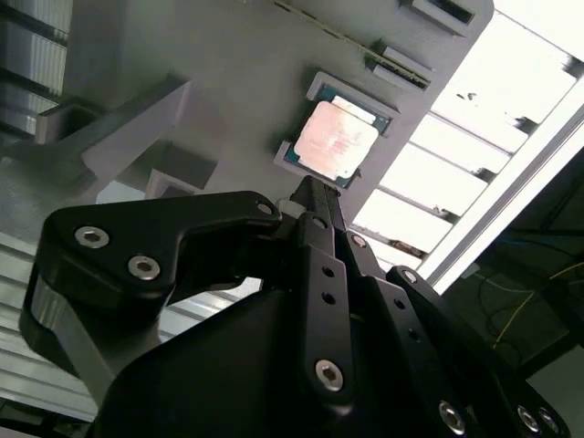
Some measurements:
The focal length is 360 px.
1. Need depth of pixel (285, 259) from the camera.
10.9 centimetres
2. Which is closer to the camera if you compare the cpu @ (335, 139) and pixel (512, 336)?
the cpu @ (335, 139)
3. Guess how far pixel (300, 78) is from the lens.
22.2 centimetres
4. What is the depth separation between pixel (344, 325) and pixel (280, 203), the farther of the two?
5.9 centimetres
